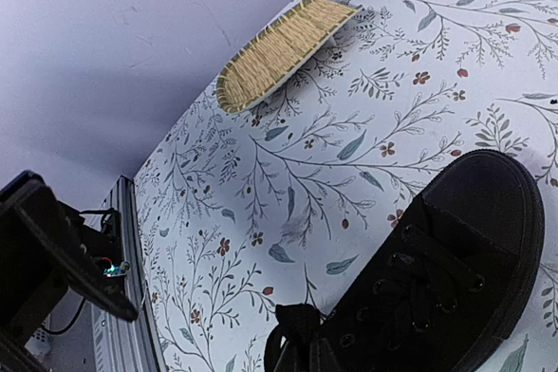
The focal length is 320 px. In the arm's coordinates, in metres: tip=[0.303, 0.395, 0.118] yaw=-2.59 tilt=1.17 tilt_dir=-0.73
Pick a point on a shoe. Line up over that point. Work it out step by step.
Shoe: at (439, 296)
Going straight down, the gripper lands at: (381, 360)
Offset right in the picture: about 0.032 m
Offset up in the picture: about 0.026 m
Picture right, in the arm's axes = (cos(yaw), sin(yaw)) = (cos(-2.59), sin(-2.59)) = (-0.852, -0.524)
Picture up, in the arm's axes = (-sin(yaw), cos(yaw)) = (0.524, -0.852)
Move = offset right * picture right + offset up * picture up = 0.032 * (-0.852, -0.524) + 0.026 * (0.524, -0.852) = (-0.014, -0.039) m
Goal = tip + move = (0.303, 0.395) + (-0.014, -0.039) = (0.289, 0.356) m
Length of the move = sqrt((-0.014)^2 + (-0.039)^2) = 0.041 m
Lined up before moving (within 0.02 m)? 0.041 >= 0.02, so no
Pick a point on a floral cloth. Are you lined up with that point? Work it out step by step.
Floral cloth: at (267, 204)
Going straight down, the gripper lands at: (381, 360)
Offset right in the picture: about -0.113 m
Offset up in the picture: about 0.158 m
Picture right, in the arm's axes = (cos(yaw), sin(yaw)) = (cos(-2.59), sin(-2.59)) = (-0.852, -0.524)
Picture up, in the arm's axes = (-sin(yaw), cos(yaw)) = (0.524, -0.852)
Move = offset right * picture right + offset up * picture up = -0.113 * (-0.852, -0.524) + 0.158 * (0.524, -0.852) = (0.179, -0.075) m
Goal = tip + move = (0.303, 0.395) + (0.179, -0.075) = (0.482, 0.320) m
Length of the move = sqrt(0.179^2 + (-0.075)^2) = 0.194 m
Lined up (within 0.02 m)? 0.194 >= 0.02, so no
